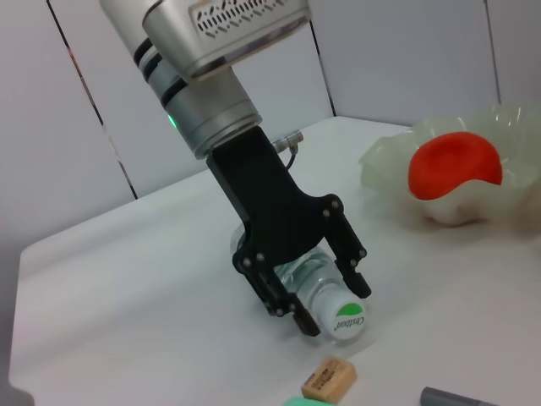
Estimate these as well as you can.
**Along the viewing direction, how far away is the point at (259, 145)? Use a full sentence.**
The distance between the lens and the point at (259, 145) is 13.7 inches.

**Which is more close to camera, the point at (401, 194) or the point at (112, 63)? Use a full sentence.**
The nearer to the camera, of the point at (401, 194) and the point at (112, 63), is the point at (401, 194).

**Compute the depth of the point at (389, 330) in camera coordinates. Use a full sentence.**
The point at (389, 330) appears at a camera distance of 14.9 inches.

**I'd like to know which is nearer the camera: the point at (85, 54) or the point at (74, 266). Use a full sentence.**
Comparing the point at (85, 54) and the point at (74, 266), the smaller distance from the camera belongs to the point at (74, 266).

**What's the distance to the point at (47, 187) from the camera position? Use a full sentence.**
From the viewpoint of this photo, the point at (47, 187) is 33.3 inches away.

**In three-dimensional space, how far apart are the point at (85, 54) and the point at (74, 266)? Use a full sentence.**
The distance separating the point at (85, 54) and the point at (74, 266) is roughly 13.5 inches.

